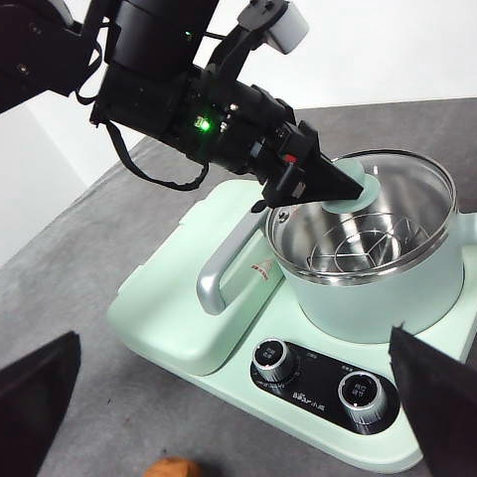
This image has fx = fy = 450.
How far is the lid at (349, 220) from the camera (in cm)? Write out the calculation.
Real size ≈ 15.5 cm
Edge pixels: (271, 247), (453, 186)
Apparent size = √((453 - 271)² + (247 - 186)²) = 192 px
Distance = focal length · real size / apparent size = 450 · 15.5 / 192 = 36.3 cm
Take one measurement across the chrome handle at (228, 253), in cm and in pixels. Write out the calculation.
Real size ≈ 11.4 cm
Edge pixels: (204, 309), (247, 212)
Apparent size = √((247 - 204)² + (309 - 212)²) = 106 px
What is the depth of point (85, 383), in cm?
57.4
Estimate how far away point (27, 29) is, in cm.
25.7
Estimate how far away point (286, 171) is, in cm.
33.1
